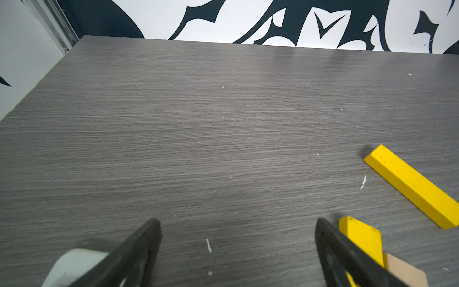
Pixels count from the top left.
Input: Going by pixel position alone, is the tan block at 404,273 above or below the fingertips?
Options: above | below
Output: below
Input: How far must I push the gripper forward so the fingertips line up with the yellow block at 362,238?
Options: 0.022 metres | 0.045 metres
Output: 0.022 metres
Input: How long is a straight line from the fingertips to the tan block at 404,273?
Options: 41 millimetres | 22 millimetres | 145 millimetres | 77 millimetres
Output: 145 millimetres
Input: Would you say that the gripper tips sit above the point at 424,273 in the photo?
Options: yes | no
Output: yes
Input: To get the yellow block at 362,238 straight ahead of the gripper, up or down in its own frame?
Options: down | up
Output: down
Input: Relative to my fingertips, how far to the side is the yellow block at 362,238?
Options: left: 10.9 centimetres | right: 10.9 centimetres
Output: right: 10.9 centimetres
